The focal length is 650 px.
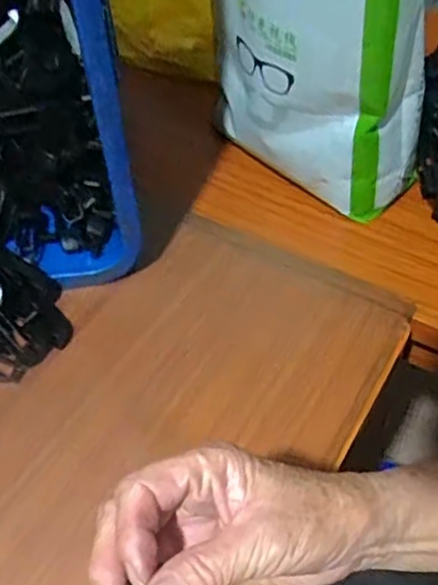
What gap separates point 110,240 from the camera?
0.54 meters

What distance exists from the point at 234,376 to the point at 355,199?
0.22m

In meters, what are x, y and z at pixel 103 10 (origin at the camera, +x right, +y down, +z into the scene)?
(-0.064, -0.156, 0.402)

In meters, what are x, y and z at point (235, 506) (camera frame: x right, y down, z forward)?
(0.007, 0.092, 0.269)

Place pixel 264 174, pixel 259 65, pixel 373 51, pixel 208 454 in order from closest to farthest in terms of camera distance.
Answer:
pixel 208 454
pixel 373 51
pixel 259 65
pixel 264 174

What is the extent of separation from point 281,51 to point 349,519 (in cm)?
37.7

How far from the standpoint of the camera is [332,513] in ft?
0.88

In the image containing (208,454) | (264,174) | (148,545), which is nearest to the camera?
(148,545)

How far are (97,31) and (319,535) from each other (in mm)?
311

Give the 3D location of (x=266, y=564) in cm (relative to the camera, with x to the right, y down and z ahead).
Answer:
(1.9, 11.0, 25.0)

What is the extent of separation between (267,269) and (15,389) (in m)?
0.23

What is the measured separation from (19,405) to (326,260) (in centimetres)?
28.7

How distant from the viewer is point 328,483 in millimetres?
278

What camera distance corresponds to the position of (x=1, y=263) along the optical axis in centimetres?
53.1

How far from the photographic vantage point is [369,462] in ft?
3.76

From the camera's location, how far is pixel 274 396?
1.588 ft

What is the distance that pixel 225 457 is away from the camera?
0.27m

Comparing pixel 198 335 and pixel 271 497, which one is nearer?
pixel 271 497

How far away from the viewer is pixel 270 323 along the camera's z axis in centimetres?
53.1

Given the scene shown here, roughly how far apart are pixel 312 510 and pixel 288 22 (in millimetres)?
372

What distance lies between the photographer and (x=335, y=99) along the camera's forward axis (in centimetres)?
53.2

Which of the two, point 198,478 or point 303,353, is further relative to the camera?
point 303,353
